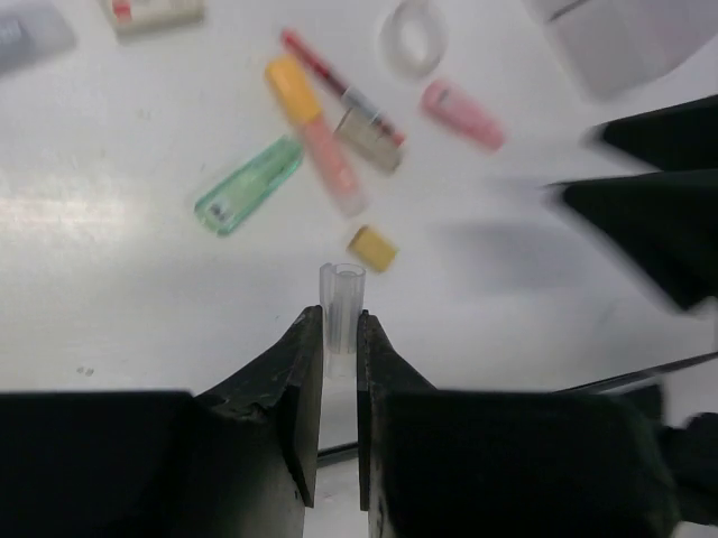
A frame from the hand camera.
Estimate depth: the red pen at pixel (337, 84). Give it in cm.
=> Looks like 31.6 cm.
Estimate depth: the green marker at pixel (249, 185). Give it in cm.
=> Looks like 28.6 cm.
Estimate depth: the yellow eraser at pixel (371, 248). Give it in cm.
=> Looks like 33.0 cm.
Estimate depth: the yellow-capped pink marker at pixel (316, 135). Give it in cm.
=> Looks like 30.5 cm.
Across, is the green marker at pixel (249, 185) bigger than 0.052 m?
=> No.
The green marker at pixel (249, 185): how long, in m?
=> About 0.087 m.
